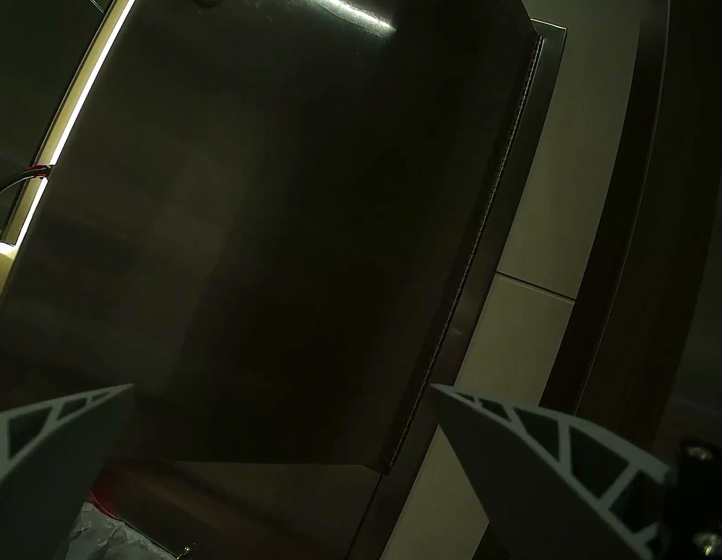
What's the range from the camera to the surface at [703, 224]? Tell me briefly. I'd say 22.6 cm.
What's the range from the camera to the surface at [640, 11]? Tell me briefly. I'd say 49.6 cm.
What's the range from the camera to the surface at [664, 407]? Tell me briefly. I'd say 21.5 cm.
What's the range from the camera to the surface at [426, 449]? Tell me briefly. I'd say 45.4 cm.
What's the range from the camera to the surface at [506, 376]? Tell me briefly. I'd say 45.8 cm.
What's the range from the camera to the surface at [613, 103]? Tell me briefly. I'd say 48.5 cm.
